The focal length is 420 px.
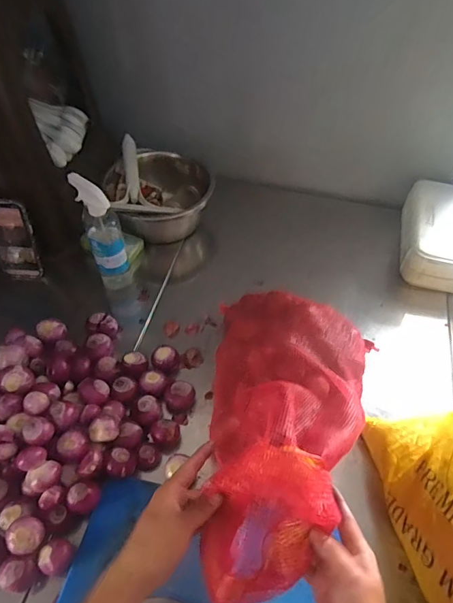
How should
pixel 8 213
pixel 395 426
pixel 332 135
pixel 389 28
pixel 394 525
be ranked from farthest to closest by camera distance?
1. pixel 332 135
2. pixel 389 28
3. pixel 8 213
4. pixel 395 426
5. pixel 394 525

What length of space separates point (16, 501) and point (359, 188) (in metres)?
1.016

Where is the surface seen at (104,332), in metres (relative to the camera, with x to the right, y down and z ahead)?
(-0.234, 0.068, 0.813)

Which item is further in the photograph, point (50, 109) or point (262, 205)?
point (262, 205)

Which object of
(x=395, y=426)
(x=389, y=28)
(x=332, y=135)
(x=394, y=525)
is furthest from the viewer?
(x=332, y=135)

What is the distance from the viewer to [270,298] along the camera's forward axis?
0.756 meters

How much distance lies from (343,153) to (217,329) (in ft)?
1.861

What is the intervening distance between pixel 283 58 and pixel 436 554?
3.261 ft

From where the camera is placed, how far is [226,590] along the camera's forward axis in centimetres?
45.7

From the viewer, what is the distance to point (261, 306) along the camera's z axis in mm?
752

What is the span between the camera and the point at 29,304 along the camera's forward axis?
915 mm

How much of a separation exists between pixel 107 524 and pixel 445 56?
108.0 cm

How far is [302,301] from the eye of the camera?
28.96 inches

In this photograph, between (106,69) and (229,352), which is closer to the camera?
(229,352)

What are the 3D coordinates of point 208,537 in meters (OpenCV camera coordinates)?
(-0.020, 0.276, 0.449)

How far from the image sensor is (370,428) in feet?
2.155

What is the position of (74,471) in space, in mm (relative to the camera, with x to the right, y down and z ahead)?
(-229, 261, 607)

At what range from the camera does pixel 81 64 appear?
3.052 ft

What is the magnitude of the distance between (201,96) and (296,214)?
0.355 meters

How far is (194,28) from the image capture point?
95.3 cm

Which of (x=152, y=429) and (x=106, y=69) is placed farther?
(x=106, y=69)

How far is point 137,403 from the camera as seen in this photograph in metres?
0.694

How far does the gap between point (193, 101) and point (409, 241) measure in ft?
1.932
